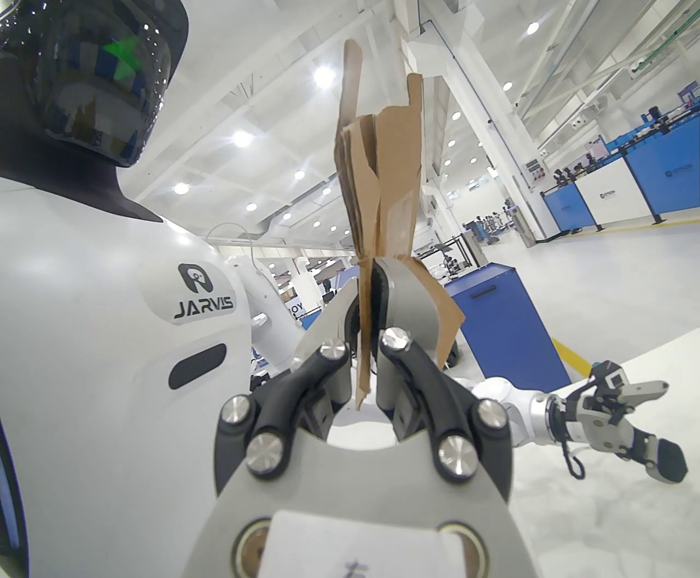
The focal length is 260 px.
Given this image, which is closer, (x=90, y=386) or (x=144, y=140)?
(x=90, y=386)

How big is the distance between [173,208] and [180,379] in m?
6.10

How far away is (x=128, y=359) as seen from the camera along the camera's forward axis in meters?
0.16

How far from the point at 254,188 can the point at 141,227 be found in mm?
6263

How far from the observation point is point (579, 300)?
2613 mm

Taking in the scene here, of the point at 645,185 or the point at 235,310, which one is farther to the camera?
the point at 645,185

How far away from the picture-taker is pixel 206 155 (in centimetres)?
462.1

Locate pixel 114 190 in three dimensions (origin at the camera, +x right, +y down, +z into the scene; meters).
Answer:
(-0.252, -0.084, 0.245)

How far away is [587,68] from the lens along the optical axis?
4.79m

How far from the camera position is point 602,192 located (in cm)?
430.3

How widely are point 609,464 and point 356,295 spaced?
60.4 centimetres

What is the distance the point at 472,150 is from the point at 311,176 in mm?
3992

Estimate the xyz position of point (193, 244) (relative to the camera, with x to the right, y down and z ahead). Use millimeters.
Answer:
(-170, -30, 256)

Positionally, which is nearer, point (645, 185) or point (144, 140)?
point (144, 140)

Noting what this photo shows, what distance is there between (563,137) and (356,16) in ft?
16.51

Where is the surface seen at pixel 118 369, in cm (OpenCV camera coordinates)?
(-15.3, 6.0, 15.1)

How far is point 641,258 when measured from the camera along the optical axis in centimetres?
281.8

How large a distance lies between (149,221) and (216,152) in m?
5.55

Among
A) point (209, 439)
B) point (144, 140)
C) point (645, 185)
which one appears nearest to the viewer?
point (209, 439)

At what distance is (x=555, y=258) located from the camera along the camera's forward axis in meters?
4.55

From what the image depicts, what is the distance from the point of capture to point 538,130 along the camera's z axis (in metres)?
6.35

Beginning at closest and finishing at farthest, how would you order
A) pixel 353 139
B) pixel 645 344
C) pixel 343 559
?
pixel 343 559, pixel 353 139, pixel 645 344

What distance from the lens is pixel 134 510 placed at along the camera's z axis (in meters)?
0.15
